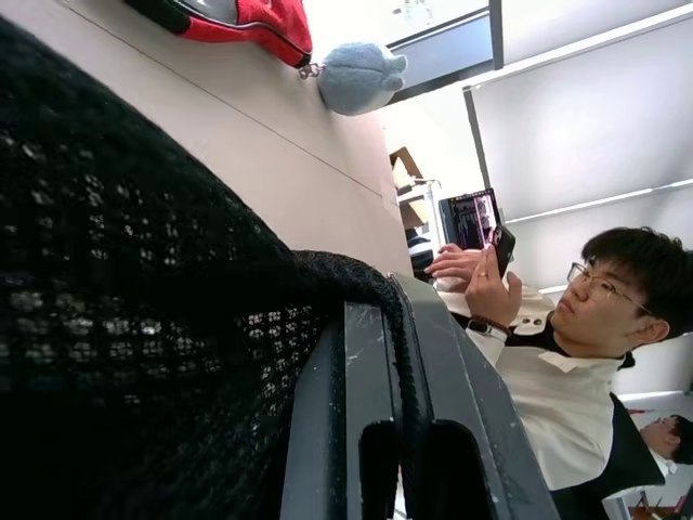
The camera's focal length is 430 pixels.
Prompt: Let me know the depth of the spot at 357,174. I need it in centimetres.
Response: 52.2

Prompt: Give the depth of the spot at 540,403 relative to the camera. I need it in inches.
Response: 32.4

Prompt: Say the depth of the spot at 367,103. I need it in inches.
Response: 17.2

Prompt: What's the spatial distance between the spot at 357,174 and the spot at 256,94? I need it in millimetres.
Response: 220

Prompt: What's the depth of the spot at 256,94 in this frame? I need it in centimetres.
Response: 31.8

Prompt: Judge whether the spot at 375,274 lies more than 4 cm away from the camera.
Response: yes

